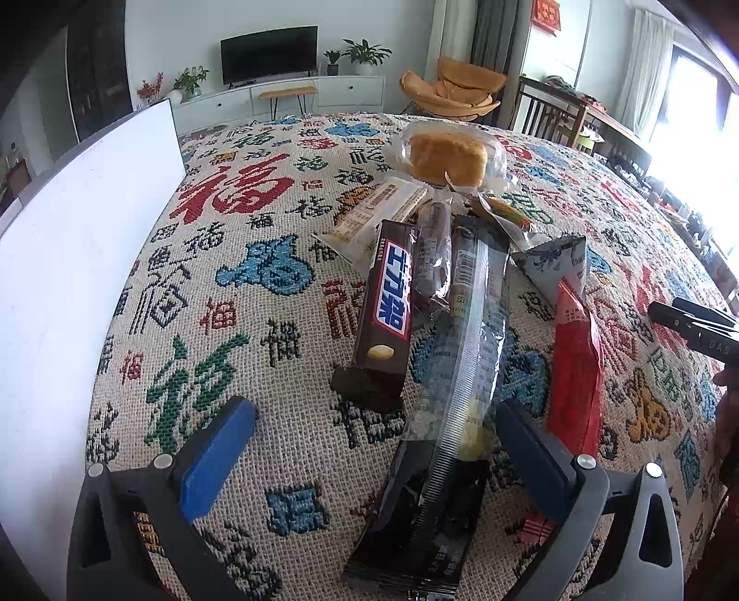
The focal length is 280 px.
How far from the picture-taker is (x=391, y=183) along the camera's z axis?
7.59 inches

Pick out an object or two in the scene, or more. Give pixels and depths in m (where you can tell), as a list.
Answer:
- patterned tablecloth (259,332): 0.132 m
- cream biscuit pack (377,217)
- brown chocolate bar (386,314): 0.118 m
- white box wall (69,260)
- bagged bread loaf (445,157): 0.209 m
- grey-white pouch (558,266): 0.142 m

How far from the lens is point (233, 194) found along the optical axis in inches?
8.37

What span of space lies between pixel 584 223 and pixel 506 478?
278 mm

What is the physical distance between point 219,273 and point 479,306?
150 mm

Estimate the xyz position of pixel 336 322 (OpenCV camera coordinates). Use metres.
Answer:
(-0.019, 0.002, 0.140)

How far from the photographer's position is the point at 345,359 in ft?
0.424

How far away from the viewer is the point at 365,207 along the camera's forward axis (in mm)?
174

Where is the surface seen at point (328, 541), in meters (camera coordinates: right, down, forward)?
(-0.017, 0.083, 0.081)

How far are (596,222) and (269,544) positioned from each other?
39.4cm

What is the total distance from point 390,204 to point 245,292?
10.8cm

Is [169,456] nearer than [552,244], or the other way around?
[169,456]

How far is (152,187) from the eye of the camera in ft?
0.571

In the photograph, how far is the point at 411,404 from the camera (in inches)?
4.66

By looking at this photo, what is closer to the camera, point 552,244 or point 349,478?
point 349,478

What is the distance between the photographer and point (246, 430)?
96 millimetres

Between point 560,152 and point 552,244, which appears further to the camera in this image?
point 560,152

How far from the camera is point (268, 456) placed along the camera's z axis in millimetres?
98
